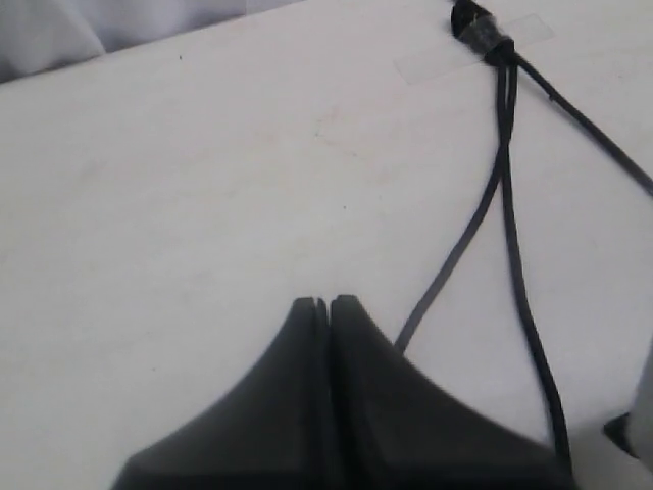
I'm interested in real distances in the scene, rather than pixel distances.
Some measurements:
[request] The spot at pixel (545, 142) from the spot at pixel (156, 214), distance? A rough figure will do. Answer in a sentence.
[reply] The spot at pixel (545, 142) and the spot at pixel (156, 214) sit about 12 in from each other.
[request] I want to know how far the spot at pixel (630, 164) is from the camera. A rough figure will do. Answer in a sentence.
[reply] From the lens, the spot at pixel (630, 164) is about 15 in away.
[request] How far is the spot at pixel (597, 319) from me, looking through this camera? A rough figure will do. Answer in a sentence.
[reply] From the look of it, the spot at pixel (597, 319) is 13 in from the camera.
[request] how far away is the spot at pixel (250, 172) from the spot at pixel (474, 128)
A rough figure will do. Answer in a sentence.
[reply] The segment joining the spot at pixel (474, 128) and the spot at pixel (250, 172) has a length of 7 in.
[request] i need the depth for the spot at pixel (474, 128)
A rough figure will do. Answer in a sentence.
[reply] The picture puts the spot at pixel (474, 128) at a depth of 16 in.
